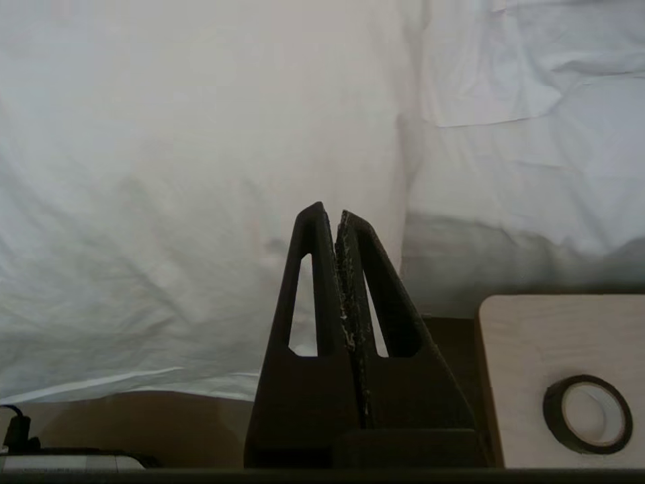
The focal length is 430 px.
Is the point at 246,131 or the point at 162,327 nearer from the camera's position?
the point at 246,131

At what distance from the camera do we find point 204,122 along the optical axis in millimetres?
279

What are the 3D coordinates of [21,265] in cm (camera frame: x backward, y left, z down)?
(-29.7, 21.3, 1.6)

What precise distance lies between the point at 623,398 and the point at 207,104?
0.363 m

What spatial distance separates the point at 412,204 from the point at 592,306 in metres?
0.180

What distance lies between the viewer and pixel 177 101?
28.1 centimetres

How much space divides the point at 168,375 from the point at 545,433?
31.7 cm

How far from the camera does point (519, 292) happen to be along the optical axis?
44.0 centimetres

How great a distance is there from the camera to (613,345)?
1.190 ft

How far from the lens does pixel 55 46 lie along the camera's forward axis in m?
0.299

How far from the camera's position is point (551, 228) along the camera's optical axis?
1.220ft

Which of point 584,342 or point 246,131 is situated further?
point 584,342

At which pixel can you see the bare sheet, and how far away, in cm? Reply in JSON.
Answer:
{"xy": [578, 181], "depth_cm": 36.6}

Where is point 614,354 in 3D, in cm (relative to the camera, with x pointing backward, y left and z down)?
(-35.9, -23.6, 9.1)

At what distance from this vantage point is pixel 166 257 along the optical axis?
0.963ft

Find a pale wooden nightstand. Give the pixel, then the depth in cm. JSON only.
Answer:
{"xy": [611, 343], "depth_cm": 36.3}

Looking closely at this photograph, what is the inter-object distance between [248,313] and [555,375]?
0.811 feet

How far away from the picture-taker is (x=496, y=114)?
1.200 feet

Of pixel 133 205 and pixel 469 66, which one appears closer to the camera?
pixel 133 205
